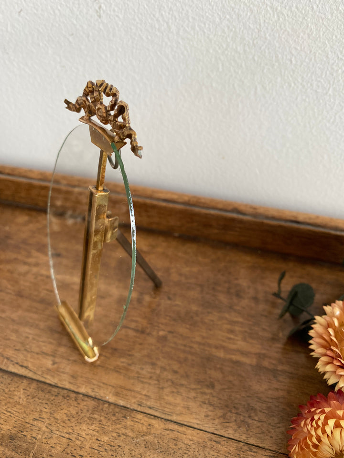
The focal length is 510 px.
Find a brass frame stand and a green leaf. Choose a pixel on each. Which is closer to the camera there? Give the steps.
Brass frame stand: at (99, 209), depth ≈ 20.4 cm
Green leaf: at (298, 299), depth ≈ 24.3 cm
Compare the depths: 20.4 < 24.3
Answer: brass frame stand
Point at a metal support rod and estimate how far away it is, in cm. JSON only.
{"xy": [138, 258], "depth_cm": 23.8}
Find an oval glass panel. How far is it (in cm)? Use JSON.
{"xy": [72, 235], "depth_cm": 24.2}
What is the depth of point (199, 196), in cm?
28.1
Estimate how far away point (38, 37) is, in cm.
24.8
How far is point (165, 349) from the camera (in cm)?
22.8
